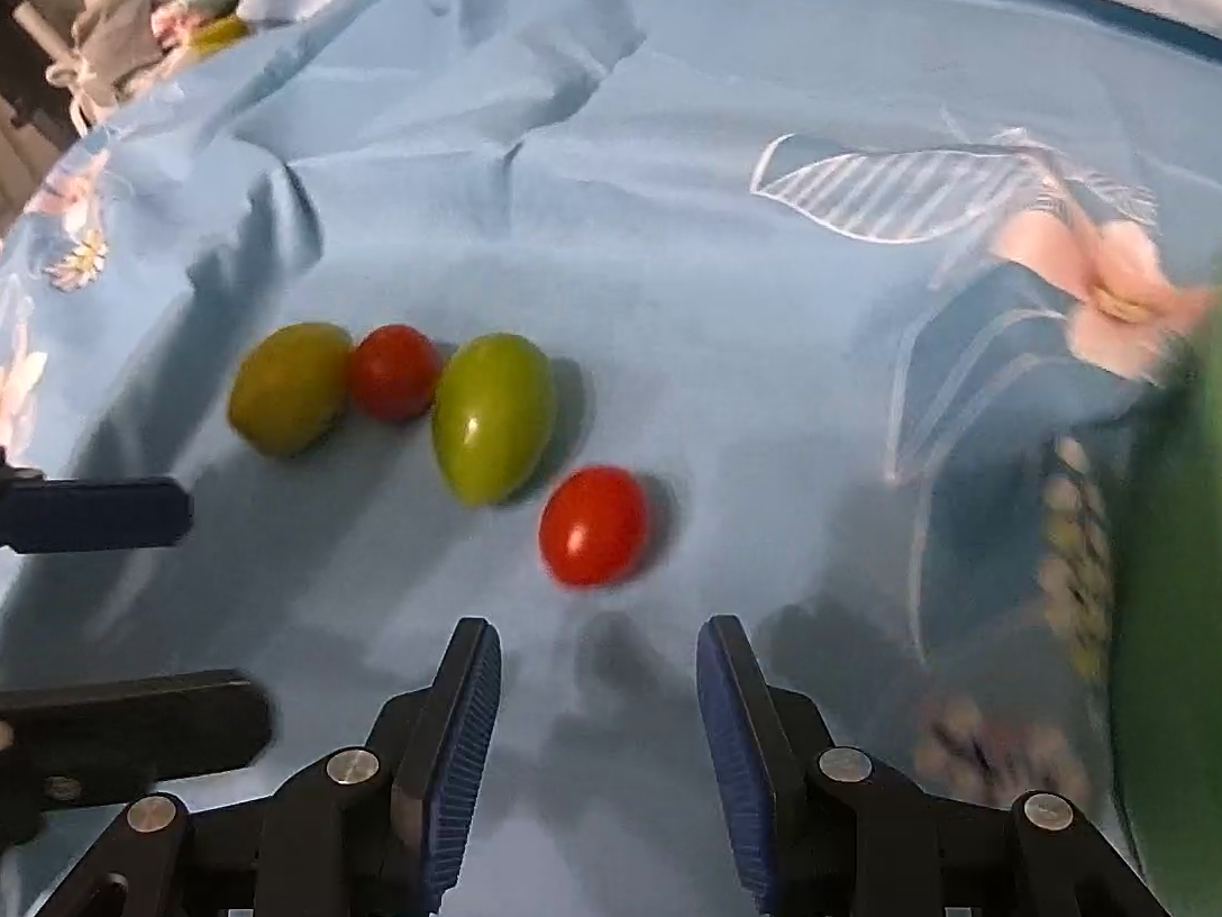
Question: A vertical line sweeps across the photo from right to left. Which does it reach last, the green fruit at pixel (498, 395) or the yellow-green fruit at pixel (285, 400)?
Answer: the yellow-green fruit

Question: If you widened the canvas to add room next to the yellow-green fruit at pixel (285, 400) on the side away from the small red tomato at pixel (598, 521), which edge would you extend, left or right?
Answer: left

